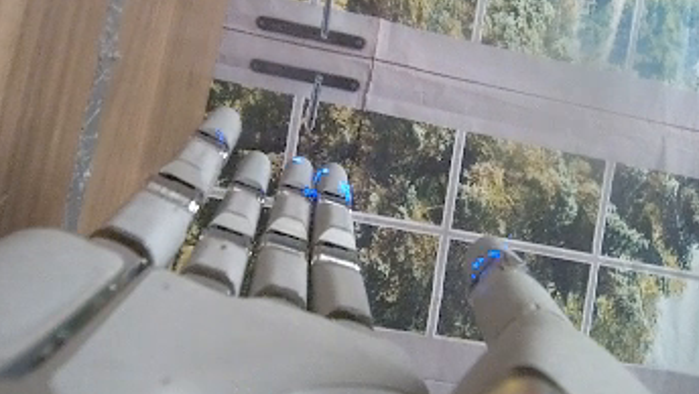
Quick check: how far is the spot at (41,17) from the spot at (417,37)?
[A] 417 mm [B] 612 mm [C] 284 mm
A
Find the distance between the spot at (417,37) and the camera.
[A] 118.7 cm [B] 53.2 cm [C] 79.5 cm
B
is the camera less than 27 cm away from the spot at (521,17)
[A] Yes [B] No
B
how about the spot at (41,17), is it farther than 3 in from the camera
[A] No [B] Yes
B
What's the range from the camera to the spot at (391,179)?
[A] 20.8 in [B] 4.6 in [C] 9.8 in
A
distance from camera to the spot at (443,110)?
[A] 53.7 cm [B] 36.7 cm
A
